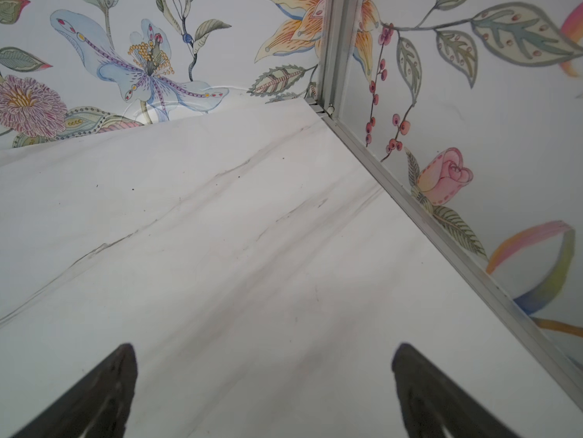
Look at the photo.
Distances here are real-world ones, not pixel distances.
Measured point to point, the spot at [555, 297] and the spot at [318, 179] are 21.6 centimetres apart.
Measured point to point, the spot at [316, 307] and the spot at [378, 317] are 4.5 centimetres apart.
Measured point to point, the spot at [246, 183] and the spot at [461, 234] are 23.8 centimetres apart.
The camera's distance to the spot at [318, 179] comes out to 30.2 centimetres.
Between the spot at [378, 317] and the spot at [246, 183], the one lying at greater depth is the spot at [246, 183].
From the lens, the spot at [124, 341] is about 17.7 centimetres away.
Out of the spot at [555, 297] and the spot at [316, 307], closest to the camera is the spot at [316, 307].
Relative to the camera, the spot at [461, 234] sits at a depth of 30.1 centimetres.
